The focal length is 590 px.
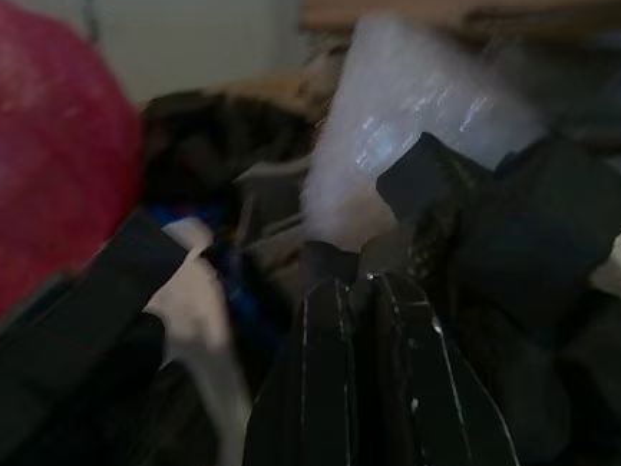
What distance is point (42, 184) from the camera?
0.251m

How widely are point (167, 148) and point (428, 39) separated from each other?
0.165m

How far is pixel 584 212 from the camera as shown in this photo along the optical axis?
123mm

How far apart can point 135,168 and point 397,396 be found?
26.0 cm

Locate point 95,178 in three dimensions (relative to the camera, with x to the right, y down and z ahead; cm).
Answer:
(-10.1, -2.6, 27.3)

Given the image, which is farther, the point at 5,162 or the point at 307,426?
the point at 5,162

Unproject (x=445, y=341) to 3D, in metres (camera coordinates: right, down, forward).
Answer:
(0.018, 0.015, 0.079)

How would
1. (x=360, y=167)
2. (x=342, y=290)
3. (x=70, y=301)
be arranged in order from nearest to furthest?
(x=342, y=290)
(x=70, y=301)
(x=360, y=167)

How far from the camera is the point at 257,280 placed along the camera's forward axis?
225 mm

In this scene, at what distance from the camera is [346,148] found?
208mm

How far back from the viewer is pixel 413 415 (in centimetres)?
6.9

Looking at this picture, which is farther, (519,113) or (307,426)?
(519,113)

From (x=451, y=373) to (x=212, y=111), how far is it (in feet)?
0.955

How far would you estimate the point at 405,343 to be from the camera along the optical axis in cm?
7.8

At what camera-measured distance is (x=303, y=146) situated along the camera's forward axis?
1.179ft

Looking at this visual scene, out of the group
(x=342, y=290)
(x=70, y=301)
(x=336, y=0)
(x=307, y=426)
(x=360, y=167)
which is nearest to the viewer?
(x=307, y=426)

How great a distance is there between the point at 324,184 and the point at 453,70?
0.061 m

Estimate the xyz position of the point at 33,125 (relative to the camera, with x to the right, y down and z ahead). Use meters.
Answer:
(-0.119, -0.046, 0.248)

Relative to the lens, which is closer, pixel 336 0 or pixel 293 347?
pixel 293 347

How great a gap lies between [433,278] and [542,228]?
0.024 metres

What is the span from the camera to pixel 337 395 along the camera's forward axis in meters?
0.072

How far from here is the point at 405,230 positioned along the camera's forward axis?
0.133 meters

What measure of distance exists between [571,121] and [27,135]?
22.5 cm
